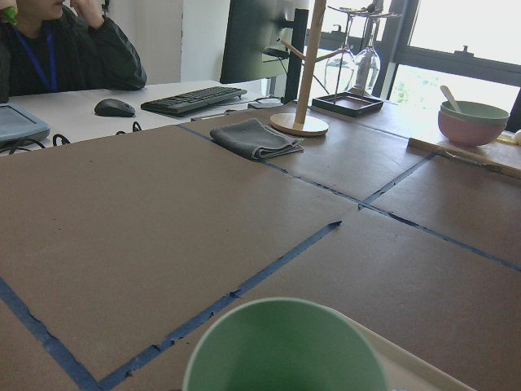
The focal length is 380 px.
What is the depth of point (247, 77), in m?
1.073
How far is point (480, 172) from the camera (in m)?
0.699
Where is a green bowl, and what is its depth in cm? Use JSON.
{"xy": [279, 344], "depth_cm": 22.1}
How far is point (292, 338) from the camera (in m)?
0.220
